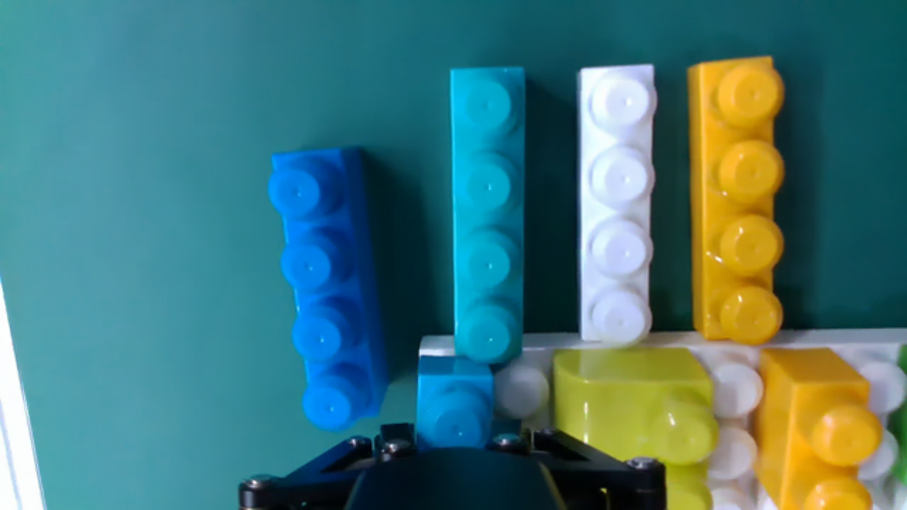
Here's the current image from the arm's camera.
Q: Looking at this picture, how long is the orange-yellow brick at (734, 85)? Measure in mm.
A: around 123 millimeters
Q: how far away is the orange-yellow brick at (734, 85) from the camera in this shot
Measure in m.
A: around 0.265 meters
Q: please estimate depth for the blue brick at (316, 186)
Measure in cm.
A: around 26.1 centimeters
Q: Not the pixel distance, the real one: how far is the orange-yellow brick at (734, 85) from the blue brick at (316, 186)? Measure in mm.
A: around 177 millimeters
